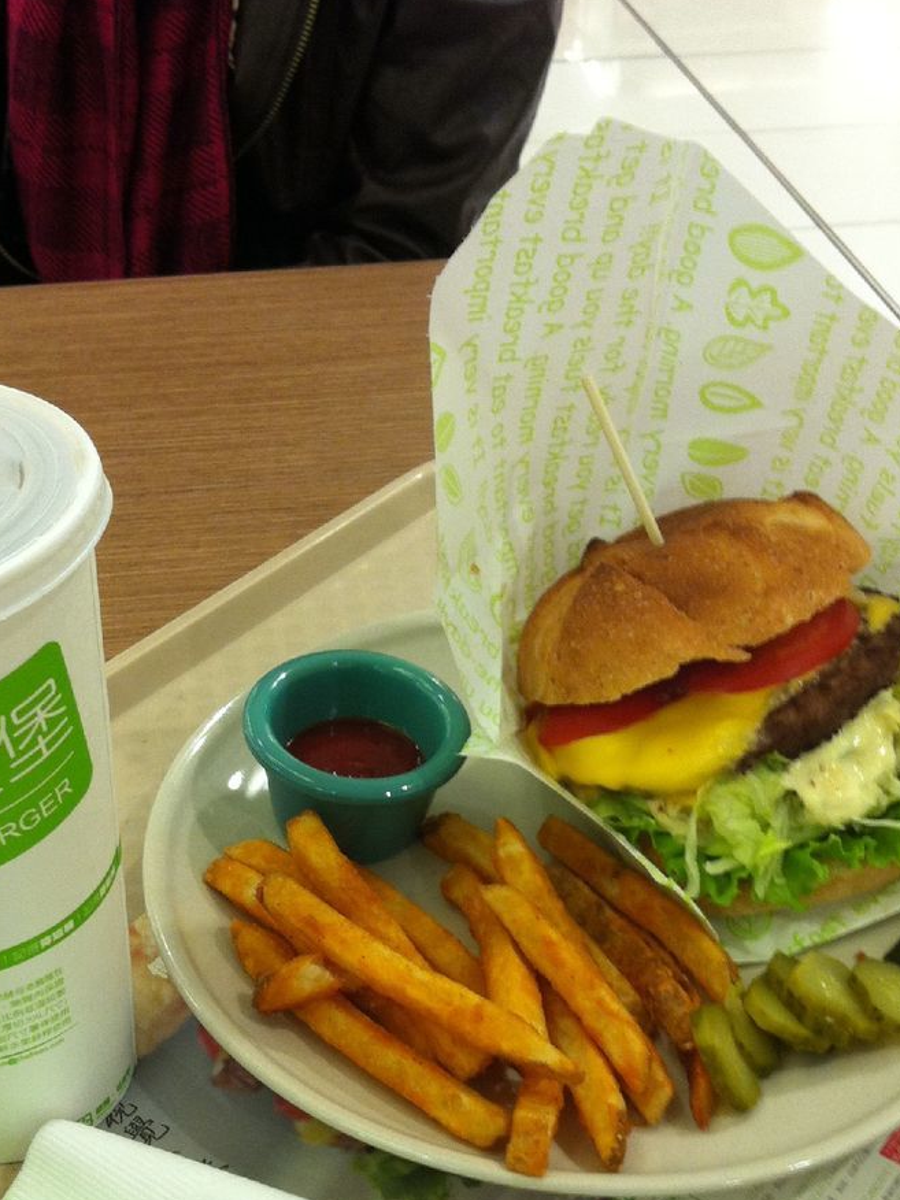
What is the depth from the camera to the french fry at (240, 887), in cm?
45.5
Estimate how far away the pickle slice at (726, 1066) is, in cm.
42.6
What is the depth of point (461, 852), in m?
0.487
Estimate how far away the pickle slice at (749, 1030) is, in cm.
43.4
